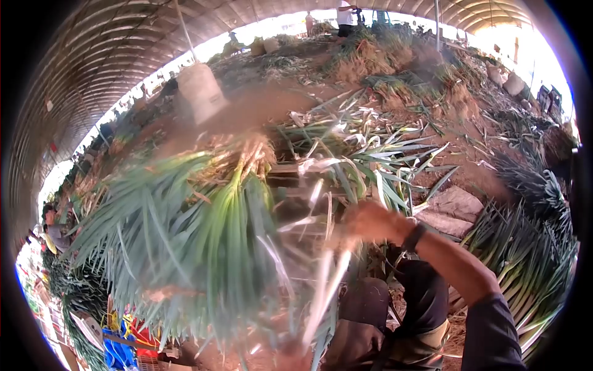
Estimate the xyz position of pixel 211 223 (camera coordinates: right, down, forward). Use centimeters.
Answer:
(-23.7, 8.4, 48.9)

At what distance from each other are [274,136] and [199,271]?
3.960 feet

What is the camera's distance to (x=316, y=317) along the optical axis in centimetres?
35.8

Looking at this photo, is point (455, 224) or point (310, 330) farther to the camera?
point (455, 224)

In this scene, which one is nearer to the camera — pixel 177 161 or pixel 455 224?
pixel 177 161

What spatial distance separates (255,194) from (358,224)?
400 millimetres

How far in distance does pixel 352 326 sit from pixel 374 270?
0.218m

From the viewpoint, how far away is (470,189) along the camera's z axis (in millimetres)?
830

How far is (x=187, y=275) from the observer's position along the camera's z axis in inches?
16.46

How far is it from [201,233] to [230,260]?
11.9 centimetres

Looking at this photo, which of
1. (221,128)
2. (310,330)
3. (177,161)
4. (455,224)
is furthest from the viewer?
(221,128)

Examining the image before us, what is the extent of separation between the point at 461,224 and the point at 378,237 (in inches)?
30.79

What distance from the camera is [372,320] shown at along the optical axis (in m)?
0.357

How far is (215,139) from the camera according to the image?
91.0cm

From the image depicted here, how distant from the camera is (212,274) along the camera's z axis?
1.534 feet

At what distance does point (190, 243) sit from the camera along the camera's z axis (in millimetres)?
449

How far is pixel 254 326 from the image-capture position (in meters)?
0.513

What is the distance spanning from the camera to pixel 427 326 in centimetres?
29.7

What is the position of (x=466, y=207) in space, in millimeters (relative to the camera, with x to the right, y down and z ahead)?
(963, 82, 753)

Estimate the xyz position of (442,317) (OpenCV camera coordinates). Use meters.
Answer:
(0.370, 0.316, 0.294)

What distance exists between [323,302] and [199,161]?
60.1 cm

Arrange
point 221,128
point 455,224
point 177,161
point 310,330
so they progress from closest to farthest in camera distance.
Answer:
1. point 310,330
2. point 177,161
3. point 455,224
4. point 221,128
